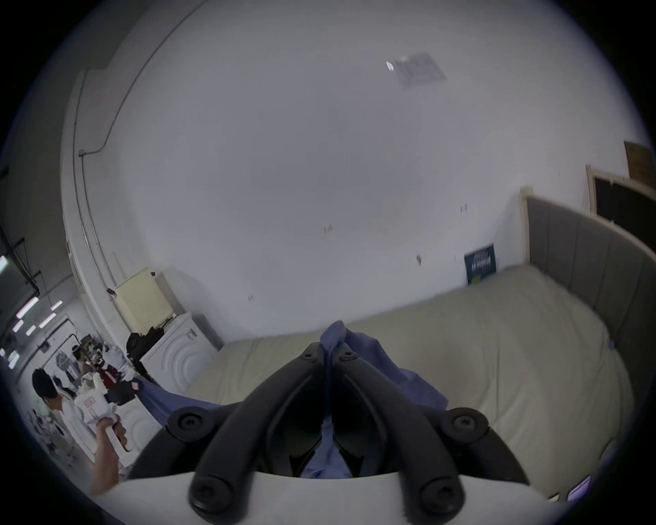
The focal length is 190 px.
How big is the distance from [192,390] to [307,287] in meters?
1.01

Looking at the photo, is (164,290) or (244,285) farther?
(164,290)

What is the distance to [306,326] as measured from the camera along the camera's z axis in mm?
1134

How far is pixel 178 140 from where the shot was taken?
32.15 inches

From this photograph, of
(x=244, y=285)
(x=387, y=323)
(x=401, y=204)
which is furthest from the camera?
(x=244, y=285)

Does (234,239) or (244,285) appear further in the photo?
(244,285)

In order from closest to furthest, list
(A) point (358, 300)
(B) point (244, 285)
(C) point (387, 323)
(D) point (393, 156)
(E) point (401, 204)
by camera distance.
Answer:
1. (D) point (393, 156)
2. (E) point (401, 204)
3. (C) point (387, 323)
4. (A) point (358, 300)
5. (B) point (244, 285)

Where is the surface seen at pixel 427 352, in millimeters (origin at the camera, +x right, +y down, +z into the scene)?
(350, 318, 580)

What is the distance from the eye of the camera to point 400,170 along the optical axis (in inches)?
27.75

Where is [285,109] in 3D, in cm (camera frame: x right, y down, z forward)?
(-19.0, -68.4, 68.0)

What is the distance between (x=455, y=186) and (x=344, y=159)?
0.49 m

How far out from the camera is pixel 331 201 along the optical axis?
0.82 metres

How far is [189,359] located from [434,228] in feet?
5.67

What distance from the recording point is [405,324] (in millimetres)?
778

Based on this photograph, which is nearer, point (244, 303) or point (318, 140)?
point (318, 140)

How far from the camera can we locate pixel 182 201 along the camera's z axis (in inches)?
38.64

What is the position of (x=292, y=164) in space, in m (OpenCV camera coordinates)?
(-0.160, -0.435, 0.785)

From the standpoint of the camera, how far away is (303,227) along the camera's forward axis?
2.932 feet

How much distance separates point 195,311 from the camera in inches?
54.73

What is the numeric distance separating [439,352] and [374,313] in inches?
17.05

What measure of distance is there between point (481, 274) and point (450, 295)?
222 mm

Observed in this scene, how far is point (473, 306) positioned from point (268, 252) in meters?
1.01

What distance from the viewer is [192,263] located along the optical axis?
1.16 meters
